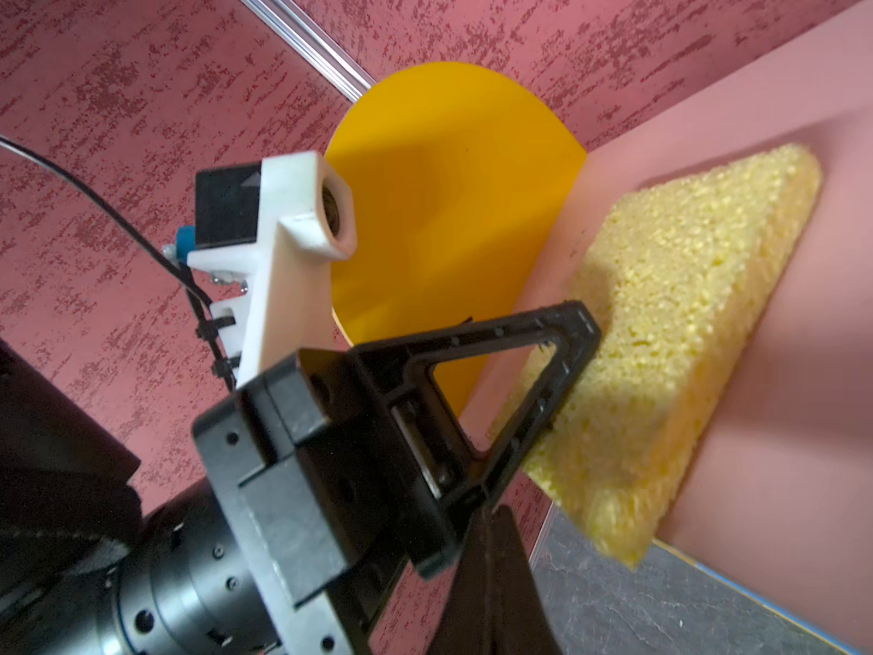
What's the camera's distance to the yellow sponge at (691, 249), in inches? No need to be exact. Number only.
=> 5
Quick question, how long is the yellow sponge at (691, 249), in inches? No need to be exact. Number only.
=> 5
